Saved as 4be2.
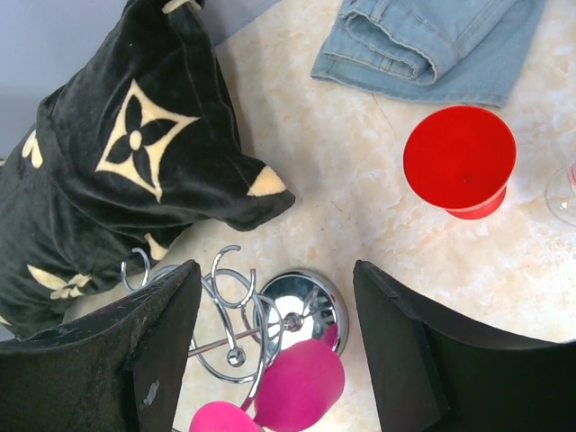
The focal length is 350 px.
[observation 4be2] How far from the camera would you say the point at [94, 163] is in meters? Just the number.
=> 0.468
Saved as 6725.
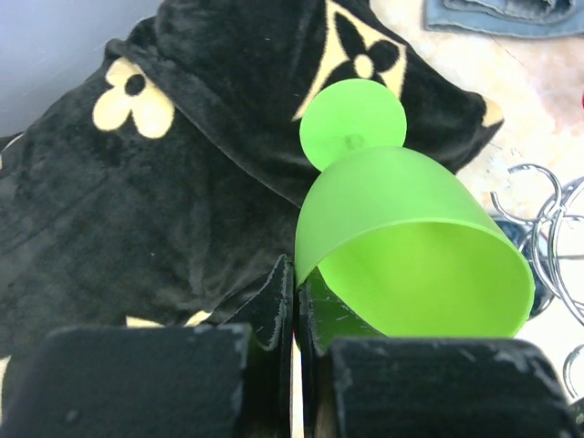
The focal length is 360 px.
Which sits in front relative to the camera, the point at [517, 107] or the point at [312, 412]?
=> point at [312, 412]
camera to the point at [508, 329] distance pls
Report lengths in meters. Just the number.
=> 0.125
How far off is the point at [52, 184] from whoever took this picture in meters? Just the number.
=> 0.324
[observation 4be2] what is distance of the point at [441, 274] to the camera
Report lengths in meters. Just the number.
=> 0.427
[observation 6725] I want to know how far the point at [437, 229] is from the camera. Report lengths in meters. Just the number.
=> 0.171
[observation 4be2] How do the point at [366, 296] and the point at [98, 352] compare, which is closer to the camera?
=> point at [98, 352]
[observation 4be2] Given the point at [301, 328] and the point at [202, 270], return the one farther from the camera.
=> point at [202, 270]
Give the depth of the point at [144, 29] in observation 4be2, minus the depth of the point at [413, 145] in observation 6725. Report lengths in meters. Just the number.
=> 0.112
